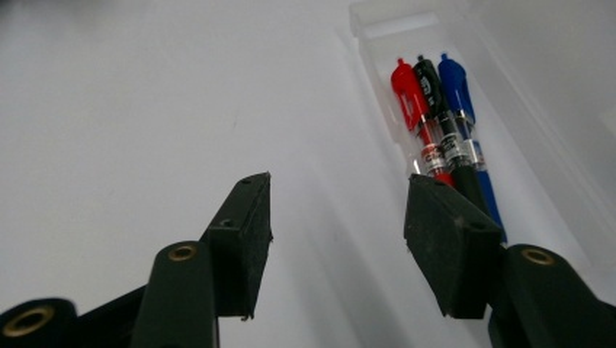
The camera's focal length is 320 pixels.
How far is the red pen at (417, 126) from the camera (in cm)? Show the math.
Real span: about 1.5 cm
Opposite edges: (408, 130), (433, 119)
Span in pixels = sqrt((433 - 408)^2 + (130 - 119)^2) = 27 px
Depth = focal length * real span / span in pixels = 320 * 1.5 / 27 = 17.8 cm
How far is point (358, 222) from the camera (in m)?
0.174
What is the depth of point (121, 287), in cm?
17.2
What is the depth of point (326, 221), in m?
0.177
